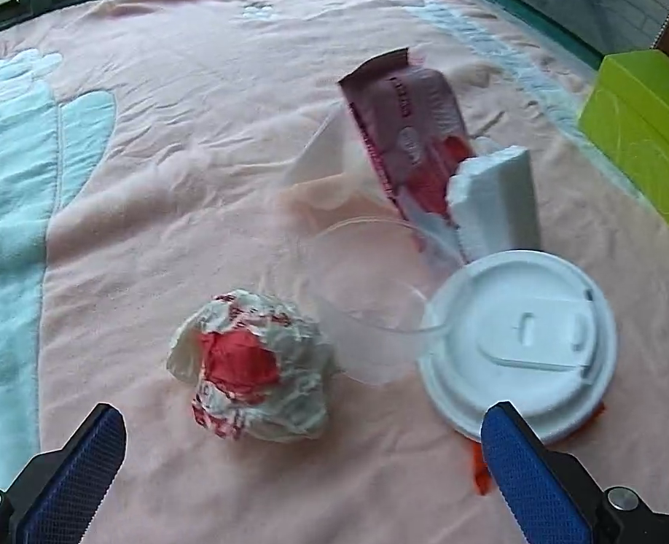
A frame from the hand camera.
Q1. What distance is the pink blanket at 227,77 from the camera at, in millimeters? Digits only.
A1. 324

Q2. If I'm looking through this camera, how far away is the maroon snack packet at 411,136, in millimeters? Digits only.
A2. 227

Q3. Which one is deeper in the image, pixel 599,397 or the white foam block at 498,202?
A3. white foam block at 498,202

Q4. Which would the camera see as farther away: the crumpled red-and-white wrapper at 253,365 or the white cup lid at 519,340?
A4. white cup lid

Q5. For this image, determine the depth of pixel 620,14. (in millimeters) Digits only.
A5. 848

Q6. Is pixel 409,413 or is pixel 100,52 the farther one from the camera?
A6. pixel 100,52

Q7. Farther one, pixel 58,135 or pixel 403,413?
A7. pixel 58,135

